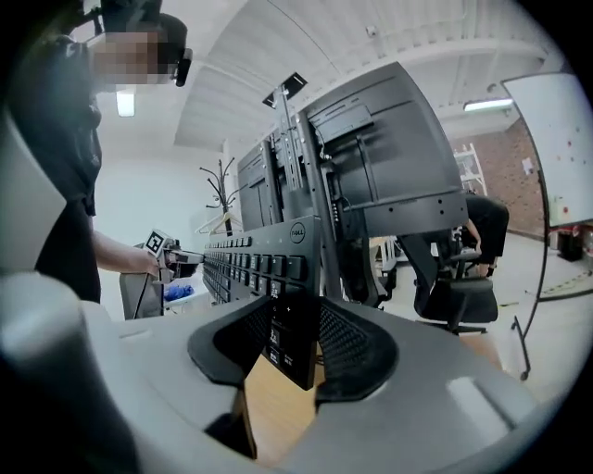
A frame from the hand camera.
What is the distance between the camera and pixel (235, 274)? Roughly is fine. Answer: 0.15 metres.
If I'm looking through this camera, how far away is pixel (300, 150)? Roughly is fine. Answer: 0.49 metres.
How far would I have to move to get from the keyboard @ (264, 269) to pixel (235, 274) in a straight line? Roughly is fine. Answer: 0.06 metres.
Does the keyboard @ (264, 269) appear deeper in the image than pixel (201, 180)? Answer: No.
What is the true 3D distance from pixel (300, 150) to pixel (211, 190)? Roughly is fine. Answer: 2.12 metres.
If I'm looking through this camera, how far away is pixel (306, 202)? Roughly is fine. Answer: 0.57 metres.
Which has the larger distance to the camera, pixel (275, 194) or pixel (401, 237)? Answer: Pixel (401, 237).
